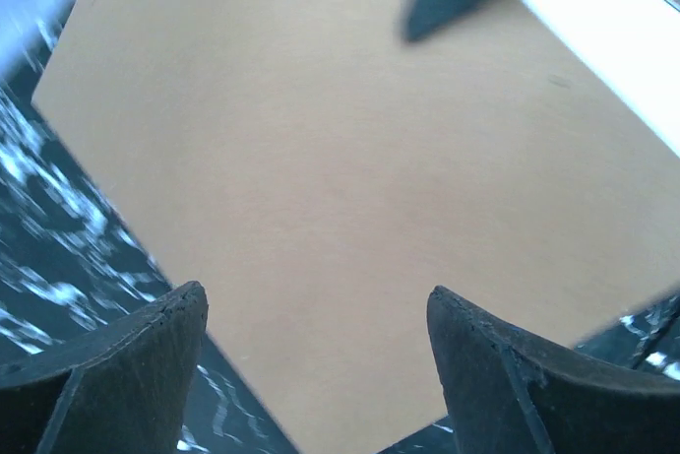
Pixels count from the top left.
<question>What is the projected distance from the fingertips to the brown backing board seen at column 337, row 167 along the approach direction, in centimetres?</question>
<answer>12.3 centimetres.</answer>
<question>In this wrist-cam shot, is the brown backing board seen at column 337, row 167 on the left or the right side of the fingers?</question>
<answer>Right.</answer>
